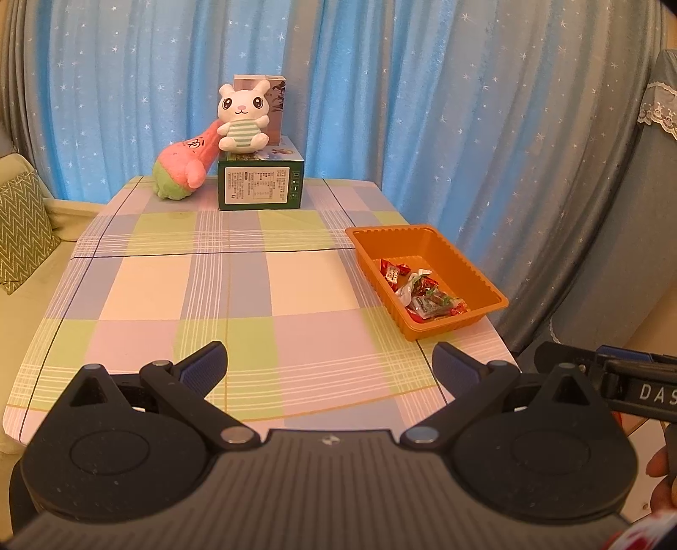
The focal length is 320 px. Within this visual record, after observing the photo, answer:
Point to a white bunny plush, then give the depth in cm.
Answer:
(243, 119), 65.2 cm

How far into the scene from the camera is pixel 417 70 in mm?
833

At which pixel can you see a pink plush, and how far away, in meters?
(183, 167), 0.691 meters

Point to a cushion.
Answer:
(20, 229)

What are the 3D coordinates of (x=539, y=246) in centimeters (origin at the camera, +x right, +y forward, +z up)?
(83.2, 106.1, 8.7)

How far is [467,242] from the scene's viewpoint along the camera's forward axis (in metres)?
1.23

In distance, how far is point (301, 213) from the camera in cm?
76.3

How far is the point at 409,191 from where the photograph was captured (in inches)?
44.14

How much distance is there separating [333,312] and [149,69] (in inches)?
39.96

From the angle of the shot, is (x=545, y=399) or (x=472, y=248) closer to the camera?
(x=545, y=399)

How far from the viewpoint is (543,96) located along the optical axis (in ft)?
2.67

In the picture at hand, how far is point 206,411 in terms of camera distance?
6.7 centimetres

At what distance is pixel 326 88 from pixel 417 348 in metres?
0.83

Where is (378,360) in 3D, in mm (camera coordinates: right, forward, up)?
(69, 443, -134)

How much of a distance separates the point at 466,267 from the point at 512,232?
2.516ft

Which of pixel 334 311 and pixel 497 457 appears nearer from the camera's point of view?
pixel 497 457

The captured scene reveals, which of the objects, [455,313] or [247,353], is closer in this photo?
[247,353]

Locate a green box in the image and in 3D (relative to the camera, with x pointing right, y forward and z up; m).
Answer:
(260,182), at (-0.164, 0.712, 0.200)

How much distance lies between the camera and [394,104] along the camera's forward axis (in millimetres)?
914

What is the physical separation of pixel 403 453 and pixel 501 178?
122.0 cm

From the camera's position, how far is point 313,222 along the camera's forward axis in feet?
2.43

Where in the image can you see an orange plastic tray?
[457,254]
